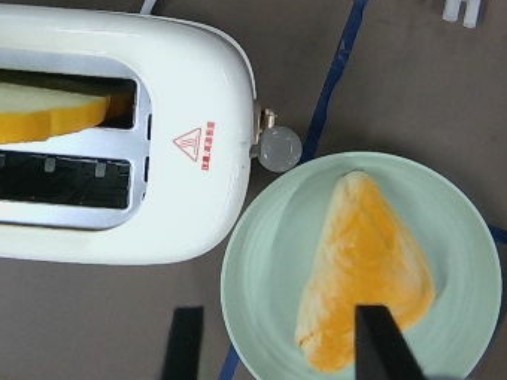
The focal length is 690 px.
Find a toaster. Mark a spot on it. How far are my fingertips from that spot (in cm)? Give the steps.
Where the fingertips would meet: at (279, 346), depth ≈ 16.0 cm
Toaster: at (143, 187), depth ≈ 35.3 cm
Forward = object depth − fingertip depth = 35.3 − 16.0 = 19.3 cm
Right of the fingertips ≈ -5.5 cm
Down from the fingertips ≈ -1.2 cm
Distance = √(forward² + right² + down²) = √(19.3² + (-5.5)² + (-1.2)²) = 20.1 cm
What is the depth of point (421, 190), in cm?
48.9
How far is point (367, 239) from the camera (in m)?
0.463
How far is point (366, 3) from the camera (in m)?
0.494
